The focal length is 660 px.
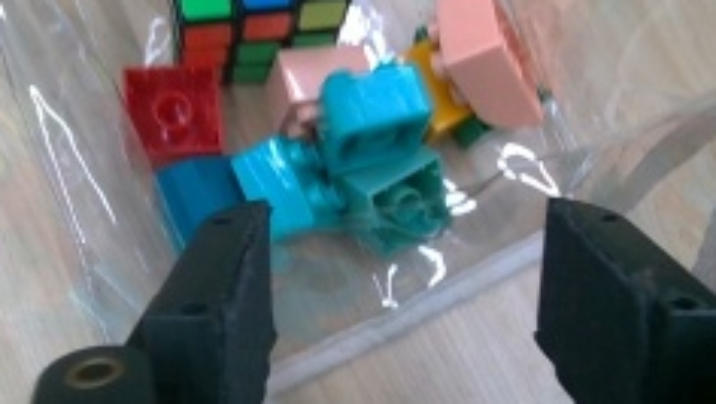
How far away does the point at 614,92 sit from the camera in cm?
29.1

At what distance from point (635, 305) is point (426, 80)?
167mm

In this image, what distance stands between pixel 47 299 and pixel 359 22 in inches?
6.21

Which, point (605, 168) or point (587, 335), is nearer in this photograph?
point (587, 335)

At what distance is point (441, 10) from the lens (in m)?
0.221

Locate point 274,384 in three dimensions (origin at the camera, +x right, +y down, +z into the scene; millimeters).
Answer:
(-29, 63, 229)

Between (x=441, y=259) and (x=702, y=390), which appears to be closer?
(x=702, y=390)

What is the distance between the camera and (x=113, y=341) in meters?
0.225

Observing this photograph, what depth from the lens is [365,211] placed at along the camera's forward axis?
0.747ft

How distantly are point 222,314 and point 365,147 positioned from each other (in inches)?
5.84

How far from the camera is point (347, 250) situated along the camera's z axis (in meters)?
0.248

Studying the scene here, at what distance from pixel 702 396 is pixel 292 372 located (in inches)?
6.87

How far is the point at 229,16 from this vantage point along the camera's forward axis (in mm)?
200

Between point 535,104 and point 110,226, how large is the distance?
0.154 metres

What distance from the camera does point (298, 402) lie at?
23.3 centimetres

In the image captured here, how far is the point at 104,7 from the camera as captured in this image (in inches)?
9.83

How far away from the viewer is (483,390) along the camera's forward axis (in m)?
0.248

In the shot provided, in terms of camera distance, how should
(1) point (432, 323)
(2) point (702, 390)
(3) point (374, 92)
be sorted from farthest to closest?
(1) point (432, 323)
(3) point (374, 92)
(2) point (702, 390)

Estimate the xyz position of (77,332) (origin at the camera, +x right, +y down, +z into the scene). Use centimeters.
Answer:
(-9.5, 4.4, 22.3)

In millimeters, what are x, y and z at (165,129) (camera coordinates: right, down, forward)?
(-65, -25, 222)

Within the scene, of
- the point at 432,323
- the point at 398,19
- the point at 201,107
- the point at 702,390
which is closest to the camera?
the point at 702,390

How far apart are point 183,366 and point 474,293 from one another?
195mm
